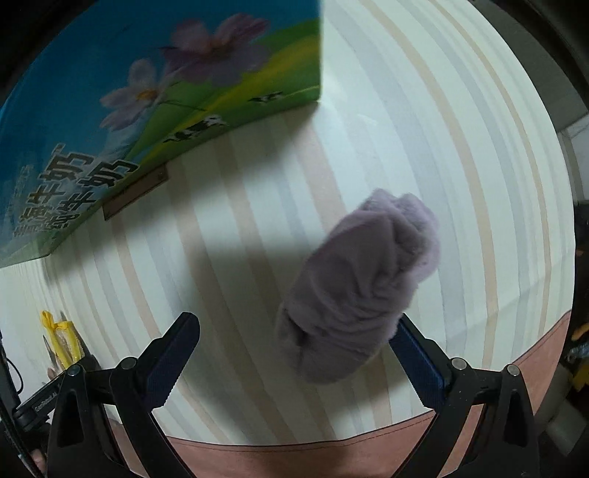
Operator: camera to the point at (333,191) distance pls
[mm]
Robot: 109 mm
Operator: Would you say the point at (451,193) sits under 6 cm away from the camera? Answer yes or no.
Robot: No
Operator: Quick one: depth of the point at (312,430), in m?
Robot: 0.128 m
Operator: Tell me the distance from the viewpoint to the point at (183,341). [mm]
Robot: 84 mm
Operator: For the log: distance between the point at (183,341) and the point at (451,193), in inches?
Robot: 6.1 in
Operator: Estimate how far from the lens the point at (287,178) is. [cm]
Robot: 11.0 cm
